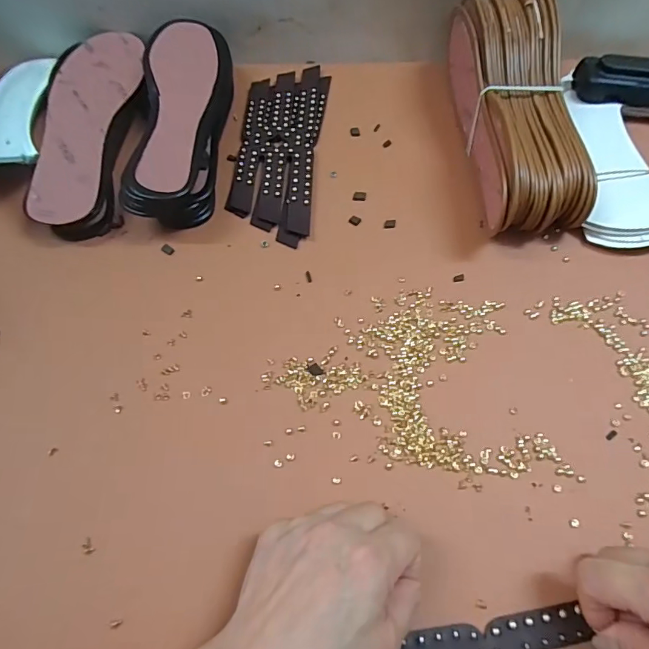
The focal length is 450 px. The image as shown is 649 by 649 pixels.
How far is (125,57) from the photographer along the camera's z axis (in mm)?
440

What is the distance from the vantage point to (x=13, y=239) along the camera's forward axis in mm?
367

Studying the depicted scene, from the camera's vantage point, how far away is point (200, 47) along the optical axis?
0.41 m

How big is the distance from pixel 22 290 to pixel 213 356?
0.16 meters

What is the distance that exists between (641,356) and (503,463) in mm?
139

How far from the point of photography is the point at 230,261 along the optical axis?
1.198 feet

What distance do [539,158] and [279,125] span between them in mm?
233

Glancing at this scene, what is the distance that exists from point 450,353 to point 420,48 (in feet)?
1.15

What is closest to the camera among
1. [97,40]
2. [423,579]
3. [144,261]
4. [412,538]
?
[412,538]

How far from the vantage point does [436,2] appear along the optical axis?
1.460 feet

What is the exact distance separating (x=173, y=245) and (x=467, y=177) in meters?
0.27

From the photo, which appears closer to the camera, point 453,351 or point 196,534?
point 196,534

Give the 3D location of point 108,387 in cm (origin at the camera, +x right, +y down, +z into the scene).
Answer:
(-15.1, 4.4, 31.3)

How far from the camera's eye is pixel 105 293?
350 millimetres

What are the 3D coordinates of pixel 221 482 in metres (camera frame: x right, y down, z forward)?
(-0.063, 0.097, 0.275)

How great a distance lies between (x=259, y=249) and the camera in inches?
14.62

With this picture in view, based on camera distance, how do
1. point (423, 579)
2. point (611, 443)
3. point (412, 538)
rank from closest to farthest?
point (412, 538) < point (423, 579) < point (611, 443)

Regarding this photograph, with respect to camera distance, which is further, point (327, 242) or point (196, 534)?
point (327, 242)

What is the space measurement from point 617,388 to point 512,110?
9.26 inches

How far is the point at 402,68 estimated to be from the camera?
1.604 ft

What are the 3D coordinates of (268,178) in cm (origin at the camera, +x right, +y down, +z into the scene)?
(-5.0, -12.9, 39.7)

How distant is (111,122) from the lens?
15.78 inches
